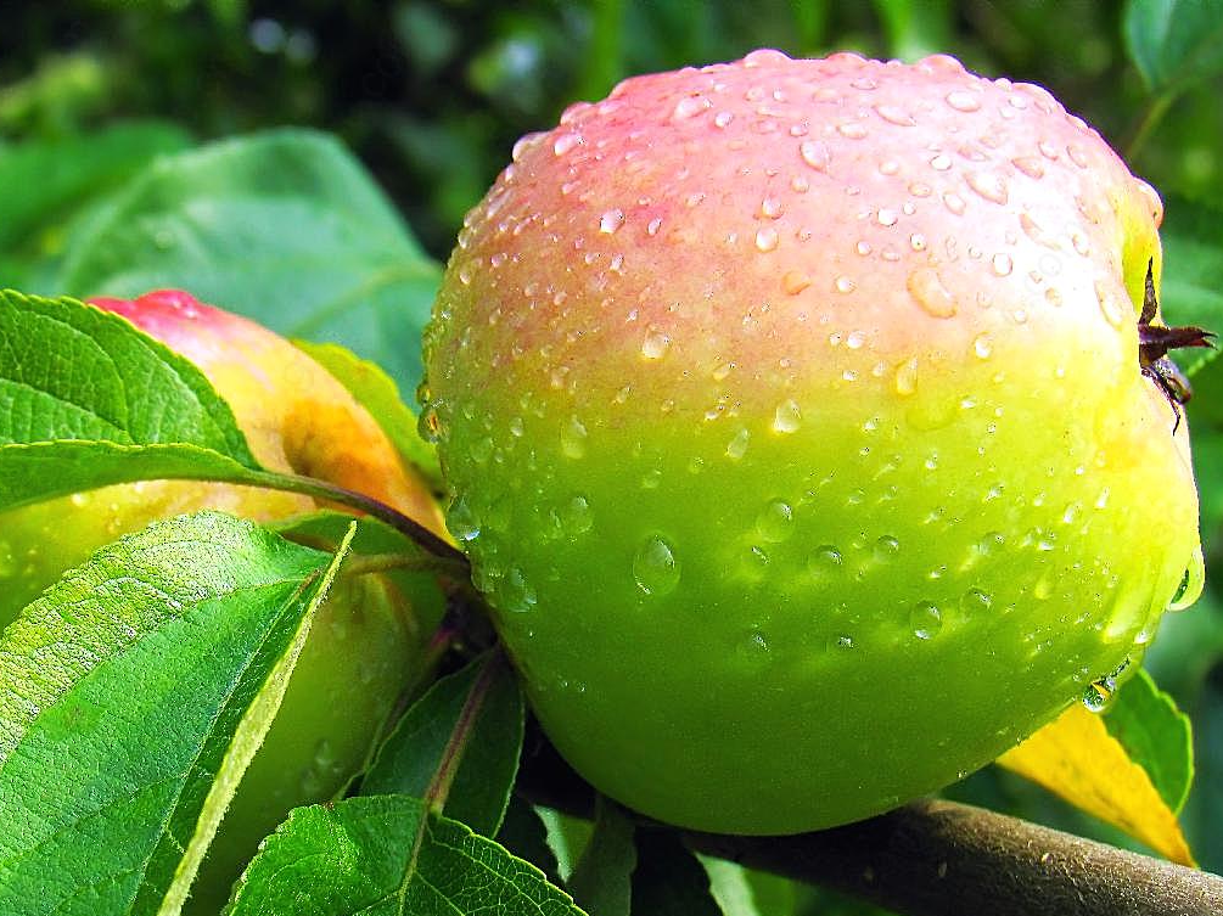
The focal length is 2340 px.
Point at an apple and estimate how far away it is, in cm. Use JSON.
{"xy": [809, 430], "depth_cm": 18.9}
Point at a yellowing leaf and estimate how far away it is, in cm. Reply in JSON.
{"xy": [1099, 780], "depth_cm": 23.6}
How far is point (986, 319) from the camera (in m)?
0.19
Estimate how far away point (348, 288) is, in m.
0.35
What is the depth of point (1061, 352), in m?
0.19
